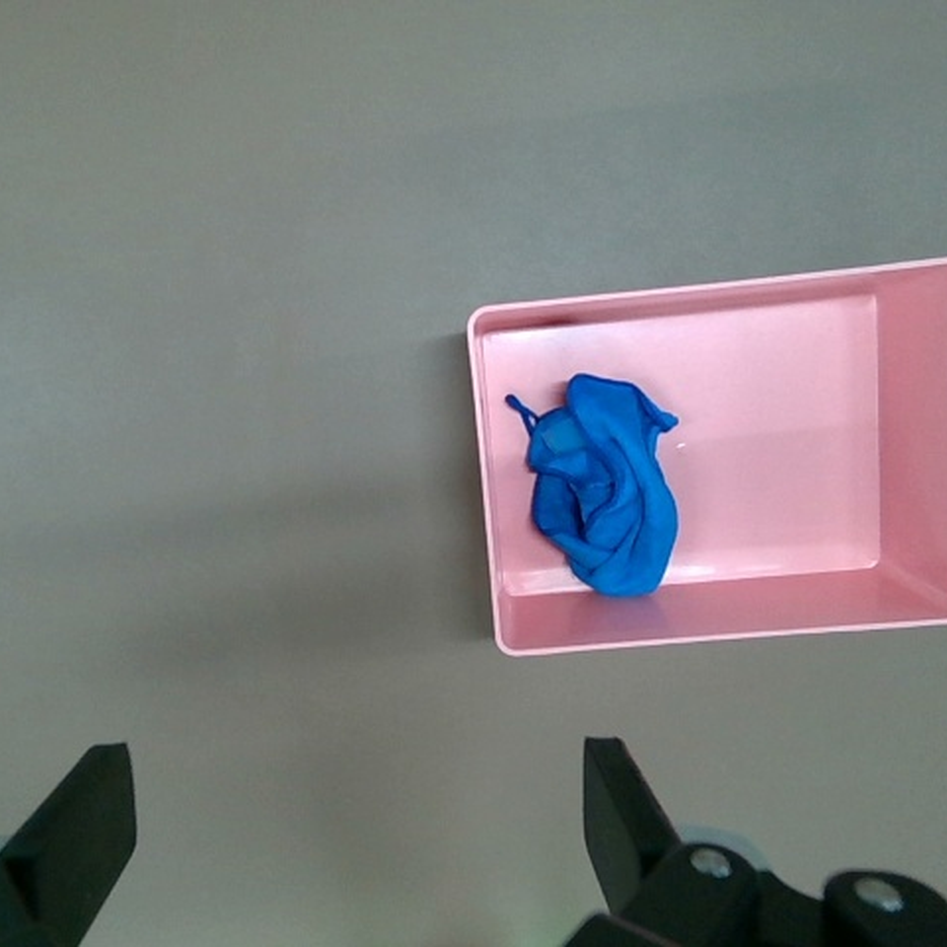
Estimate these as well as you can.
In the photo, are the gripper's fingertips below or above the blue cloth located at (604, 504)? below
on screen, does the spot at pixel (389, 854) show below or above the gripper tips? below
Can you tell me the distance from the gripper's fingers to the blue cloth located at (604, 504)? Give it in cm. ~44.6 cm
